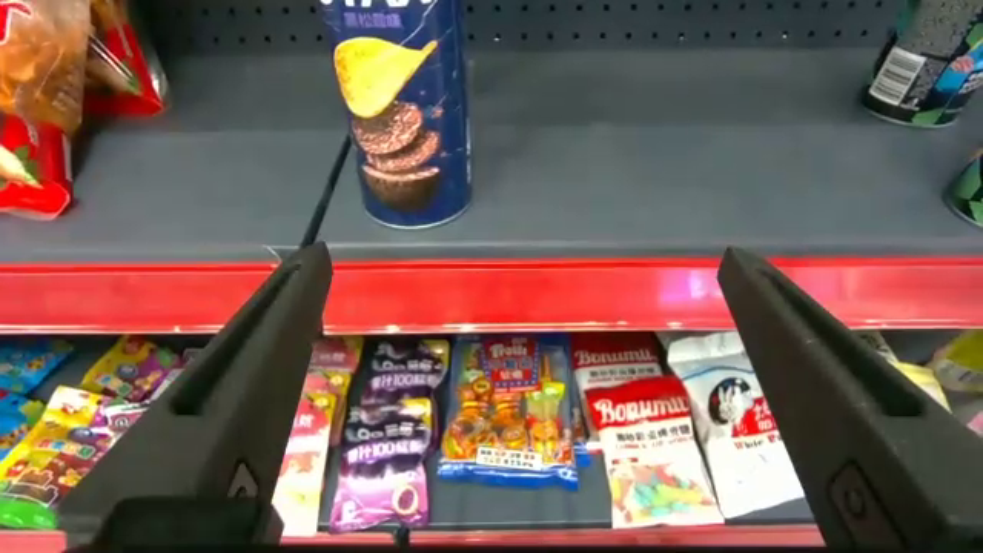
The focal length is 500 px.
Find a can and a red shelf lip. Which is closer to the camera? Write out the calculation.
Can: pixel (397, 45), depth: about 21.1 cm
Red shelf lip: pixel (885, 292), depth: about 26.6 cm
Compare the depths: 21.1 < 26.6
Closer to the camera: can
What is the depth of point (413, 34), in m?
0.21
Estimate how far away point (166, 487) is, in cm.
6.6
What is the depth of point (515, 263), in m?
0.26
